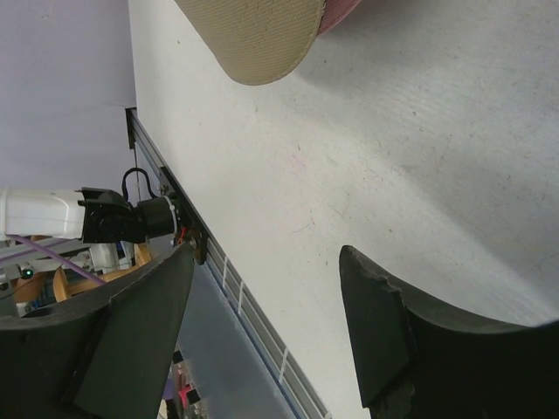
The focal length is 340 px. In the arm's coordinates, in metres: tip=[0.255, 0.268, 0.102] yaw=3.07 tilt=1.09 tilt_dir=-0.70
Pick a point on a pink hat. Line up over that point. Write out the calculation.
Pink hat: pixel (336, 13)
Where the gripper would land: (398, 217)
Gap right in the picture ~ 0.003 m
Gap up in the picture ~ 0.095 m
Picture right, in the arm's axes = (cos(yaw), sin(yaw)) = (cos(3.07), sin(3.07)) = (-0.997, 0.072)
Picture up, in the arm's axes = (-sin(yaw), cos(yaw)) = (-0.072, -0.997)
Move = gap right * picture right + gap up * picture up = 0.003 * (-0.997, 0.072) + 0.095 * (-0.072, -0.997) = (-0.010, -0.094) m
Goal = tip + move = (0.255, 0.268) + (-0.010, -0.094) = (0.245, 0.174) m
Length of the move = sqrt((-0.010)**2 + (-0.094)**2) = 0.095 m
Lined up before the move (within 0.02 m)? 0.095 >= 0.02, so no
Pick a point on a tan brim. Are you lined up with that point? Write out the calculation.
Tan brim: pixel (258, 39)
Where the gripper would land: (398, 217)
Gap right in the picture ~ -0.011 m
Gap up in the picture ~ 0.085 m
Picture right, in the arm's axes = (cos(yaw), sin(yaw)) = (cos(3.07), sin(3.07)) = (-0.997, 0.072)
Picture up, in the arm's axes = (-sin(yaw), cos(yaw)) = (-0.072, -0.997)
Move = gap right * picture right + gap up * picture up = -0.011 * (-0.997, 0.072) + 0.085 * (-0.072, -0.997) = (0.005, -0.086) m
Goal = tip + move = (0.255, 0.268) + (0.005, -0.086) = (0.260, 0.182) m
Length of the move = sqrt(0.005**2 + (-0.086)**2) = 0.086 m
Lined up (within 0.02 m)? 0.086 >= 0.02, so no
